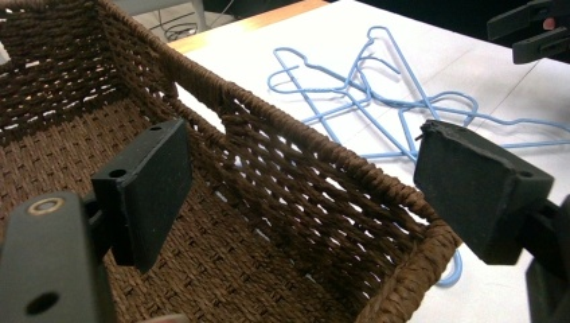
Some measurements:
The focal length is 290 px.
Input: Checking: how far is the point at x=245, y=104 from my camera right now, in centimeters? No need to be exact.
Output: ~18 centimeters
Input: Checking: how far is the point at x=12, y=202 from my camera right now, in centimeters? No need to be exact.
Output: ~25 centimeters
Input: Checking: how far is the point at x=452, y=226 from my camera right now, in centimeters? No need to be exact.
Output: ~8 centimeters
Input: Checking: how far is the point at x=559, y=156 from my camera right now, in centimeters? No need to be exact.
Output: ~31 centimeters
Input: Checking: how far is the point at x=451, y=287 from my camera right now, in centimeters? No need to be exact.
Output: ~21 centimeters
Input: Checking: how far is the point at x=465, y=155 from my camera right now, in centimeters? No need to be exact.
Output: ~8 centimeters
